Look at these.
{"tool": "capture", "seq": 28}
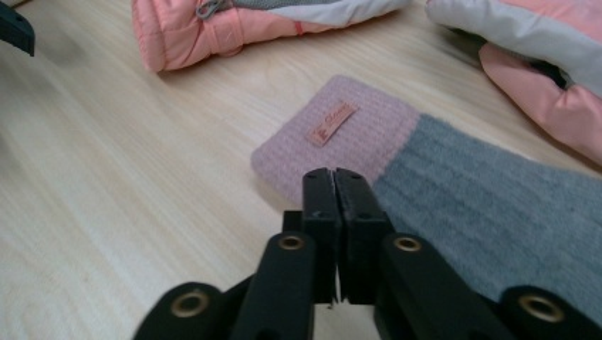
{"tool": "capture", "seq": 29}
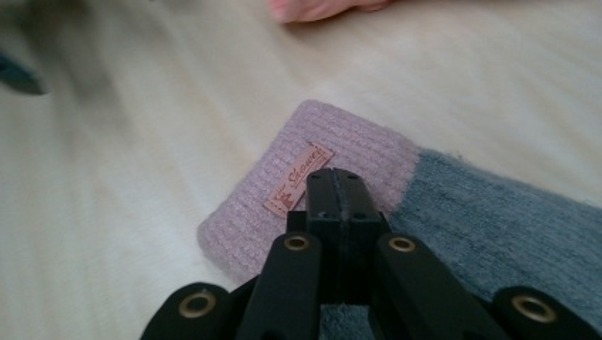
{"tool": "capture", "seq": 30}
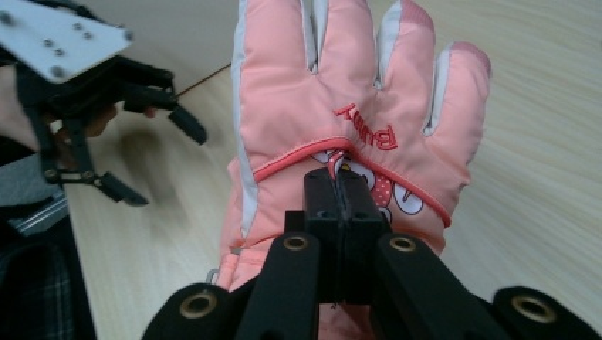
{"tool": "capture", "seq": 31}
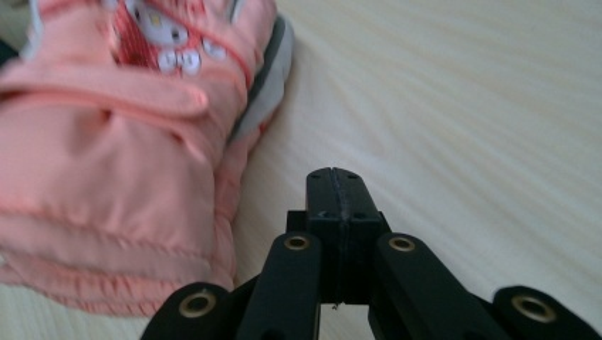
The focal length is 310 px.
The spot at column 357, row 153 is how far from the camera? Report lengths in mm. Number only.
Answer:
187
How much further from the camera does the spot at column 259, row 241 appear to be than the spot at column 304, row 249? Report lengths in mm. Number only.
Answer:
96
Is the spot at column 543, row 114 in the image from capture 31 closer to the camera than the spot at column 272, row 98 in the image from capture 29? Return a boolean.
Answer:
false
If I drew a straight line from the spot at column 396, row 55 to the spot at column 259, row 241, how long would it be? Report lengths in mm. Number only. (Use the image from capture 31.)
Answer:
160
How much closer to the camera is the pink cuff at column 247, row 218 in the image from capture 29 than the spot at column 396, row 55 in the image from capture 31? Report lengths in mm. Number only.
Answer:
90
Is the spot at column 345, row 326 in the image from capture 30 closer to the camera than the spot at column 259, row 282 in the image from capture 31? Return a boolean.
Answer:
false
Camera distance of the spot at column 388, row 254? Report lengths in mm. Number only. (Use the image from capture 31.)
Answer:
70
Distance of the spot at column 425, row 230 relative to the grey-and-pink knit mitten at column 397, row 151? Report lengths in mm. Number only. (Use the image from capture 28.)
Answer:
43
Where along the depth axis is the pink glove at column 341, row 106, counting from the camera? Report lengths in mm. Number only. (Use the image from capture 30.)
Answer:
103
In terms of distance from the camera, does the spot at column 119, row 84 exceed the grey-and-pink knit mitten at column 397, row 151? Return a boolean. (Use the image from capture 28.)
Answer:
true
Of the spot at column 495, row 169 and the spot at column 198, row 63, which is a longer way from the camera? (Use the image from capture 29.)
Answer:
spot at column 198, row 63
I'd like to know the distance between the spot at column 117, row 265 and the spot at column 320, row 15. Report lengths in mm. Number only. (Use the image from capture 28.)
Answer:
185
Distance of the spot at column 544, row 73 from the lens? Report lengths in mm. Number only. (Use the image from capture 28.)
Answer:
159
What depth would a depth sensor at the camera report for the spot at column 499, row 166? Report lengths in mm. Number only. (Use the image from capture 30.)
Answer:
242
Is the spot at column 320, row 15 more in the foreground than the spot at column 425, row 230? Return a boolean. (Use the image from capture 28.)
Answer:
false
